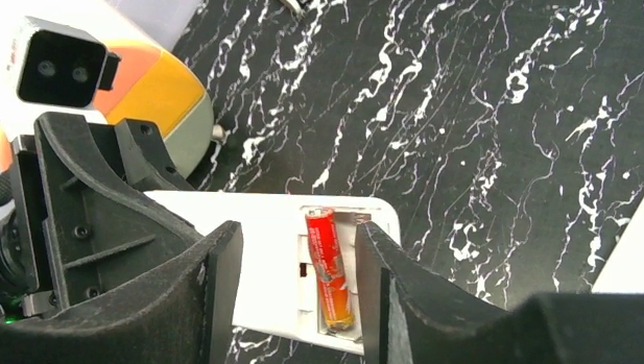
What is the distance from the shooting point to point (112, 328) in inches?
2.41

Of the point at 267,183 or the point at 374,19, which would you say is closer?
the point at 267,183

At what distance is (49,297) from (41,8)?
1.416 ft

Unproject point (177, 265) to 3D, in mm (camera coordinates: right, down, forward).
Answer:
(-33, 19, 104)

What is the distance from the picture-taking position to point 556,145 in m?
0.474

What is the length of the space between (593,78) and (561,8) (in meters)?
0.106

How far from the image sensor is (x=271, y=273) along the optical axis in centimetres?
17.0

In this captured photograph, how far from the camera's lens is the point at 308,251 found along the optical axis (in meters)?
0.163

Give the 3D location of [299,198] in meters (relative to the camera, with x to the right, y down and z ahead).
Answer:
(-0.009, 0.006, 0.168)

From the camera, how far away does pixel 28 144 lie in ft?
0.717

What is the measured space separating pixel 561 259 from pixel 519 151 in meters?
0.121

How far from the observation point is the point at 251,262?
0.575ft

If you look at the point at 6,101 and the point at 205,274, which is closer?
the point at 205,274

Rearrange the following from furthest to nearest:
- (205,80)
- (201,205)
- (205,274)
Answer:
1. (205,80)
2. (201,205)
3. (205,274)

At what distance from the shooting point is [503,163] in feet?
1.602

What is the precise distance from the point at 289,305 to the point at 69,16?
0.474 m

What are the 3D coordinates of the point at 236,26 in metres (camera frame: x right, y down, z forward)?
(-0.141, -0.255, 0.739)

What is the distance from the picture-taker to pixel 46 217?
0.218 m

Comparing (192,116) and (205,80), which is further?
(205,80)

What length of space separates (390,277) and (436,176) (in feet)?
1.421

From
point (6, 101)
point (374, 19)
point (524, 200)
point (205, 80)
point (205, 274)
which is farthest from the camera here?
point (205, 80)

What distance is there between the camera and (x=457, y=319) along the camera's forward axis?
2.70 inches

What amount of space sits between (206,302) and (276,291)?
6.3cm
